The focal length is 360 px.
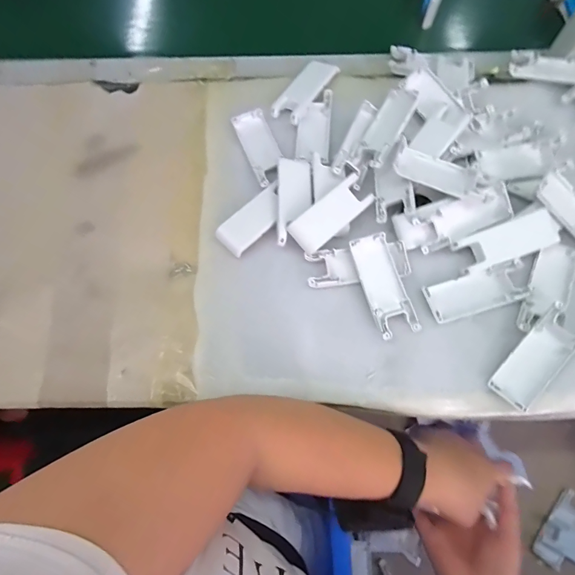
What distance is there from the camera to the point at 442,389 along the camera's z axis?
0.35 m

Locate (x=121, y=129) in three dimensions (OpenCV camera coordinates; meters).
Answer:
(-0.211, -0.201, 0.457)

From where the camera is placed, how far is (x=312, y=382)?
14.07 inches

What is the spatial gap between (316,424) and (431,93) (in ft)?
1.23

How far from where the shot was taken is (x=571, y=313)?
352 mm

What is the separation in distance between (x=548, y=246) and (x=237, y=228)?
32.4 cm

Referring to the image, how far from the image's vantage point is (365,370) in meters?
0.35

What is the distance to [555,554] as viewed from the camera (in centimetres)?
51.1

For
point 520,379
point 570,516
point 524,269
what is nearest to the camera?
point 520,379

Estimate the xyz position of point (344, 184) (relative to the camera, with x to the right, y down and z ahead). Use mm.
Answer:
(61, -111, 389)

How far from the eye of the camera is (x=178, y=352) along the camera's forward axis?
365 millimetres

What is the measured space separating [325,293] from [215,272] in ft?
0.39

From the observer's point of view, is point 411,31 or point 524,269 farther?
point 411,31

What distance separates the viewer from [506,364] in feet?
1.11

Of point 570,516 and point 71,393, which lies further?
point 570,516

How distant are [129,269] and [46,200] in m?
0.14

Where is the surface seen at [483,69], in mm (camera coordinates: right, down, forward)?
(247, -275, 452)

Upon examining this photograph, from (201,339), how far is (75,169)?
267 millimetres

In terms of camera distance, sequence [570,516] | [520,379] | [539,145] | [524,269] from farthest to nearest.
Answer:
[570,516] > [539,145] > [524,269] > [520,379]

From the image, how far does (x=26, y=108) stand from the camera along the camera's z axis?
0.47 metres

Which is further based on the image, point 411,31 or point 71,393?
point 411,31

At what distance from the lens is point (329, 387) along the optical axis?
35.5 cm

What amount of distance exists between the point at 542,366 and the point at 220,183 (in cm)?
37.6
